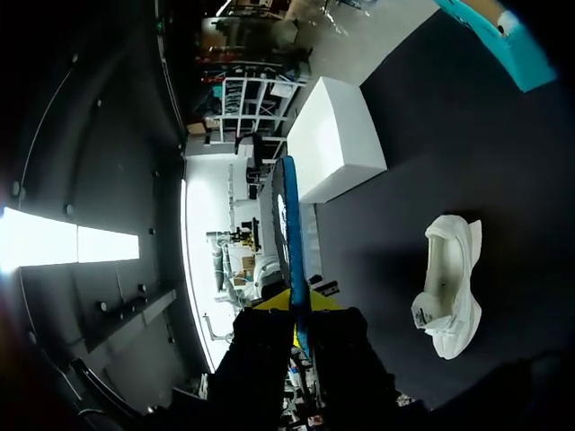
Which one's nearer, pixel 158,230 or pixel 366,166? pixel 366,166
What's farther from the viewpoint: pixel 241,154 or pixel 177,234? pixel 177,234
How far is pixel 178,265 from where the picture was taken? 3.92 m
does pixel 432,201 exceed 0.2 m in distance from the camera yes
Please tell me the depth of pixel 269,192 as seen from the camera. 1.90 m
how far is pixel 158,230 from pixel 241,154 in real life 2.88 m
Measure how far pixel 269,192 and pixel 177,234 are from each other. 3.51 m
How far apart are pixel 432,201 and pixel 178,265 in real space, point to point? 5.04 m
